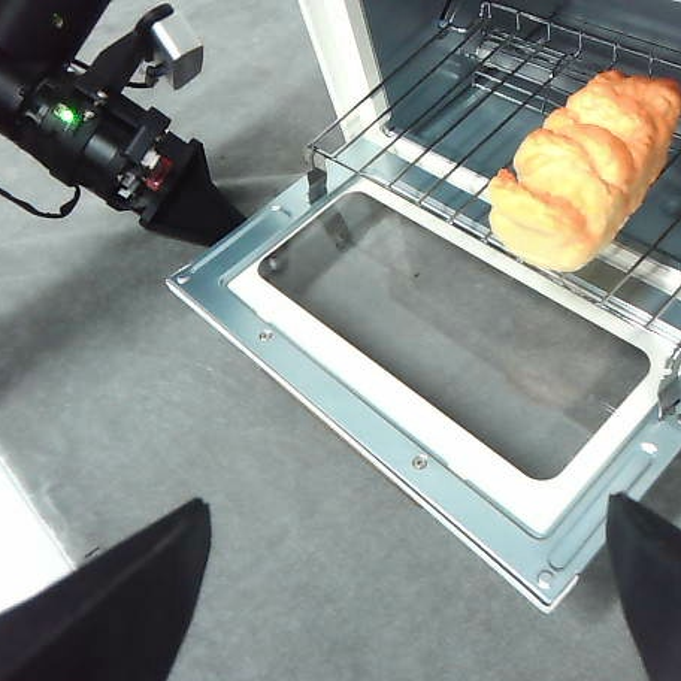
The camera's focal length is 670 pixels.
forward fingertip travel left to the bread seen at <586, 168> = 21.6 centimeters.
left or right from the jaws to the bread seen at <586, 168> = Right.
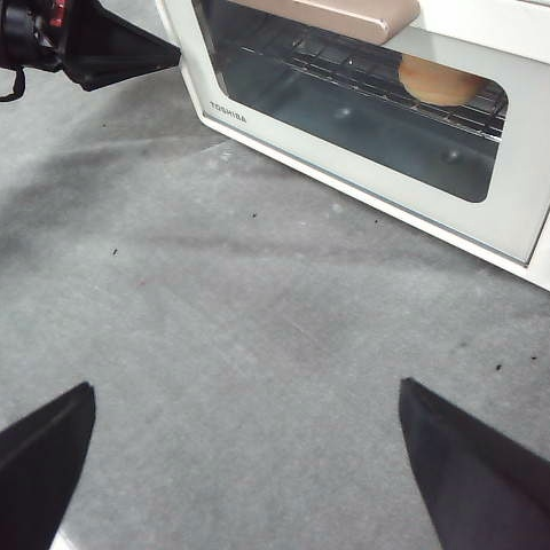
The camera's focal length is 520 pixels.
forward fingertip travel left to the bread = 21.1 centimeters.
left or right from the jaws to the handle seen at <372, 22> = Right.
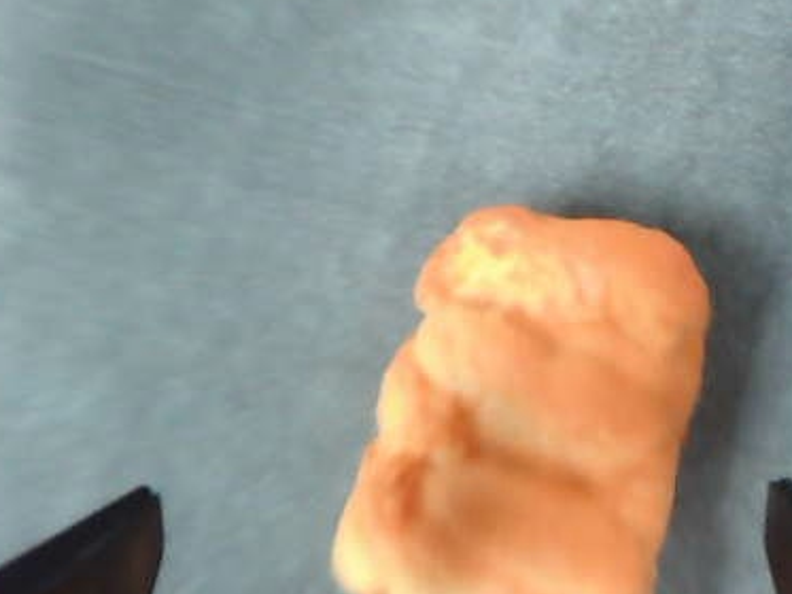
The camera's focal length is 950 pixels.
forward fingertip travel left to the bread = 2.9 centimeters.
